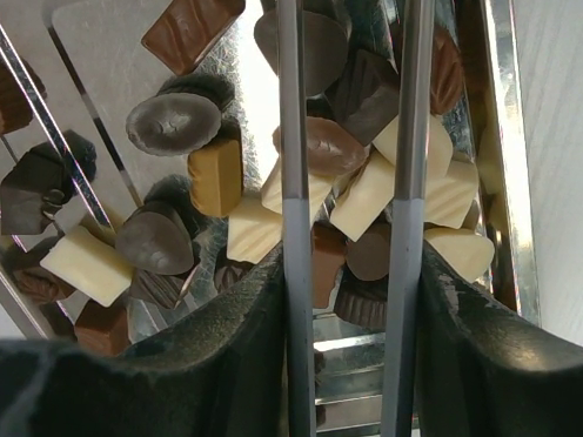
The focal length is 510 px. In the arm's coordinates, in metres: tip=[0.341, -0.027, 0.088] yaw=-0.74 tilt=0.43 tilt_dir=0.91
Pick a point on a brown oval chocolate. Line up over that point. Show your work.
Brown oval chocolate: at (336, 154)
Spot straight below the gripper: (360, 163)
Offset right in the picture ≈ -0.009 m
Offset up in the picture ≈ 0.004 m
Picture right, in the arm's axes = (cos(yaw), sin(yaw)) = (cos(-0.74), sin(-0.74)) = (0.738, -0.674)
Picture up, in the arm's axes = (-sin(yaw), cos(yaw)) = (0.674, 0.738)
Move = offset right · picture right + offset up · picture up = -0.009 · (0.738, -0.674) + 0.004 · (0.674, 0.738) = (-0.004, 0.009) m
New position = tip + move = (0.341, -0.027) + (-0.004, 0.009) = (0.337, -0.018) m
Length of the move = √((-0.004)² + 0.009²) = 0.010 m
Lined up to begin with (within 0.02 m)? 0.010 < 0.02, so yes
